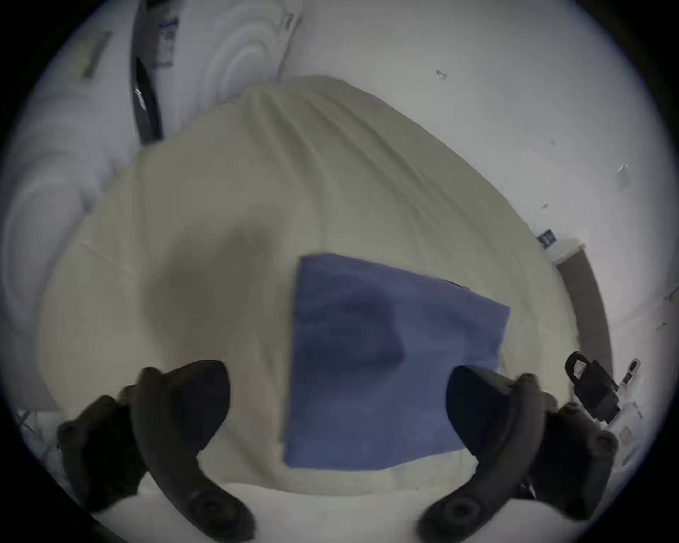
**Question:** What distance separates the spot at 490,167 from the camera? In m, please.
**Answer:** approximately 0.74 meters

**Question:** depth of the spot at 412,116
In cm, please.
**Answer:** approximately 68 centimeters

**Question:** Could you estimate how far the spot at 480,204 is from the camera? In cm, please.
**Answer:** approximately 48 centimeters

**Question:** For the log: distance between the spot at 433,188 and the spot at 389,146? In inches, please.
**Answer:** approximately 5 inches

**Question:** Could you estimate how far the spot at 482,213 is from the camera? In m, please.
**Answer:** approximately 0.45 meters

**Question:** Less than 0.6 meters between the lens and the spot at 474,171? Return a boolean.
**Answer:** false

